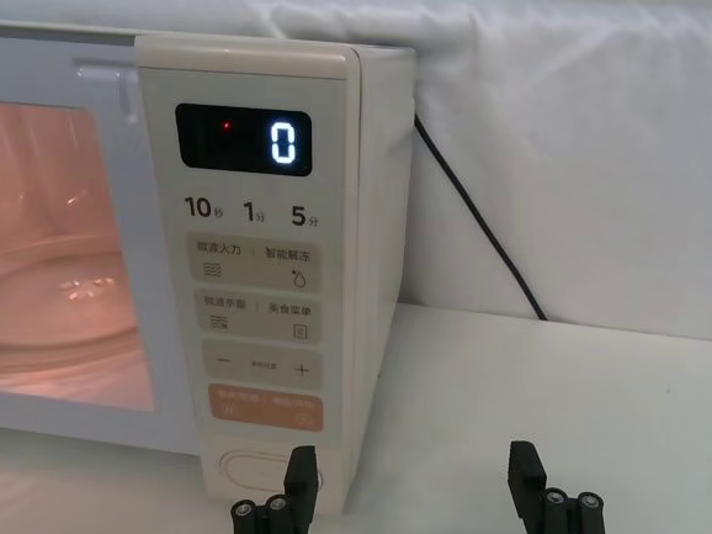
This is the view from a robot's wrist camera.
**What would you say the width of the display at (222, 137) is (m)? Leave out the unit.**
0.023

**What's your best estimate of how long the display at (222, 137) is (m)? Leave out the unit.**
0.052

